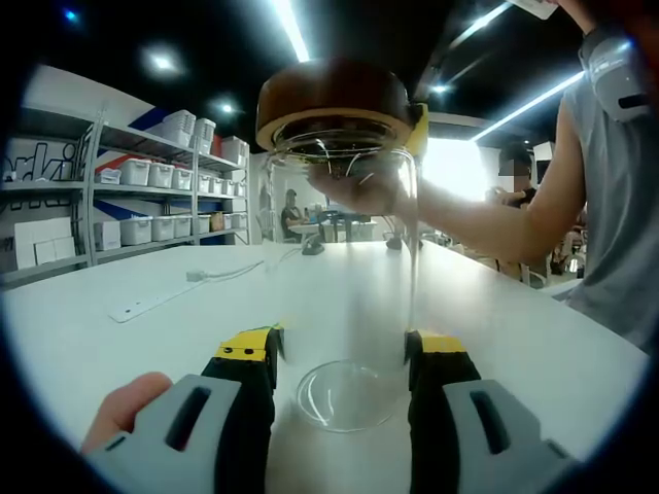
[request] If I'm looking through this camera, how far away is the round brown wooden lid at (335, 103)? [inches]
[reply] The camera is separated from the round brown wooden lid at (335, 103) by 3 in.
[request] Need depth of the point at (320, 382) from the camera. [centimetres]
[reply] The point at (320, 382) has a depth from the camera of 10 cm.
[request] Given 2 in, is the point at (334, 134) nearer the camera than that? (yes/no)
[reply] no
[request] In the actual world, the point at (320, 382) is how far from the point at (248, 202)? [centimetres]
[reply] The distance of the point at (320, 382) from the point at (248, 202) is about 393 cm.
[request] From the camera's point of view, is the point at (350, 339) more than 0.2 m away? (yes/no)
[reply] no
